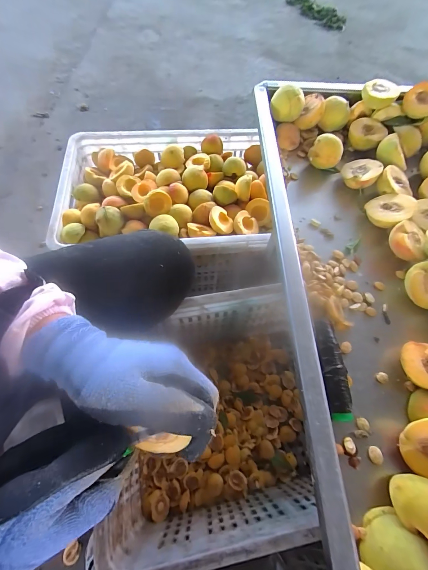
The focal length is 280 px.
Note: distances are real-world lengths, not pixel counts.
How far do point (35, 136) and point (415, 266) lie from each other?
1.413 metres

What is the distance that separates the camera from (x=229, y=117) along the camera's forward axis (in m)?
1.201

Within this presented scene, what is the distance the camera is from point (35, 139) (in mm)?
1141

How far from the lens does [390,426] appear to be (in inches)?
12.06

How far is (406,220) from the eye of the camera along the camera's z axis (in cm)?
38.7

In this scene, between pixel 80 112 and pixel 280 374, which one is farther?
pixel 80 112

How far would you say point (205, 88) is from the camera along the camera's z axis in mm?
1298

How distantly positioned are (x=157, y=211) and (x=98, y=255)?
0.808 ft

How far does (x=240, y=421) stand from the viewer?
62.7 centimetres

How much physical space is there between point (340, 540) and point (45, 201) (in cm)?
114.1

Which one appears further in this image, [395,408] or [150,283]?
[150,283]

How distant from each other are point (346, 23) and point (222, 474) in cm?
234.1

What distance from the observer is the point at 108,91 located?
1.283 meters

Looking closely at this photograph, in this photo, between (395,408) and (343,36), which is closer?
(395,408)

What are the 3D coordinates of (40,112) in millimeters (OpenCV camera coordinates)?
(-756, -754, 1207)

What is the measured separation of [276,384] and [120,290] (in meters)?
0.461

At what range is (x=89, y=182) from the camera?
67.2 cm

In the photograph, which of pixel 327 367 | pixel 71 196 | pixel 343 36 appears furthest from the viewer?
pixel 343 36

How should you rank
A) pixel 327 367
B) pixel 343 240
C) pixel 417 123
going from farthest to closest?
pixel 417 123 > pixel 343 240 > pixel 327 367

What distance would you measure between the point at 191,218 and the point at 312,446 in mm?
502

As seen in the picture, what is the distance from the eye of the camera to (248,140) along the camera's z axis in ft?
2.455

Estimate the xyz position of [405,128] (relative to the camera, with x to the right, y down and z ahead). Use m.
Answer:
(0.326, -0.267, 0.472)

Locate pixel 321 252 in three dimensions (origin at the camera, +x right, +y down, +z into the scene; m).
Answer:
(0.156, -0.047, 0.403)
